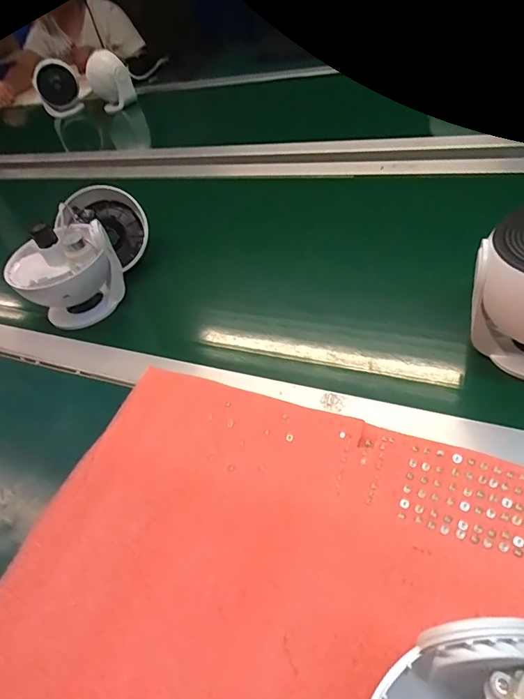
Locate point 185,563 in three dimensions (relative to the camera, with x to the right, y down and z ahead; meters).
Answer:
(-0.051, 0.141, 0.297)

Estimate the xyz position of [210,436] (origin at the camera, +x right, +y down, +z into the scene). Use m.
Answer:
(-0.042, 0.071, 0.366)

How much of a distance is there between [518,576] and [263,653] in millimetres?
152

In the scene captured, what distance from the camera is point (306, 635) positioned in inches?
10.12

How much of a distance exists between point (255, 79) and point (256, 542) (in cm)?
148.4

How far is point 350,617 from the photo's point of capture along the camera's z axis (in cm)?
25.9

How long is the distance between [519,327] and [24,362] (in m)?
0.48

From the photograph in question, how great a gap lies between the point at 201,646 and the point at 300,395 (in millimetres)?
200

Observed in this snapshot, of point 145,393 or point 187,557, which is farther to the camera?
point 145,393

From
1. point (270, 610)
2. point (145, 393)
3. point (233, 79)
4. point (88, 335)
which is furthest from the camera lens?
point (233, 79)

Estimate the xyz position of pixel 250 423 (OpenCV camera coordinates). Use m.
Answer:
(-0.009, 0.060, 0.369)

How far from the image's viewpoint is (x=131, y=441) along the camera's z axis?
37.6cm

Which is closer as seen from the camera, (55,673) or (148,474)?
(55,673)

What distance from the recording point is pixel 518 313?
0.32 m

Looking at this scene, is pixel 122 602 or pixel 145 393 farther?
pixel 145 393

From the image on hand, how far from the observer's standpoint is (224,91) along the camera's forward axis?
138.6 cm

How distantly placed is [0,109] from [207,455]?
54.65 inches

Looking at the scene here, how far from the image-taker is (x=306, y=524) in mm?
301

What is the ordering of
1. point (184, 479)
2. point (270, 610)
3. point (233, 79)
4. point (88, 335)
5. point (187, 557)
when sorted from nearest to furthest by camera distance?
point (270, 610) → point (187, 557) → point (184, 479) → point (88, 335) → point (233, 79)

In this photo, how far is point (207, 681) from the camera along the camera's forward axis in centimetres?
25.1

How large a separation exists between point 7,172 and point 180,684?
3.992ft

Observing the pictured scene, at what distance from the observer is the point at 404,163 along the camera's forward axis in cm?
65.6

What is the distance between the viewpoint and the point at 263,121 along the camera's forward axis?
1.52 meters
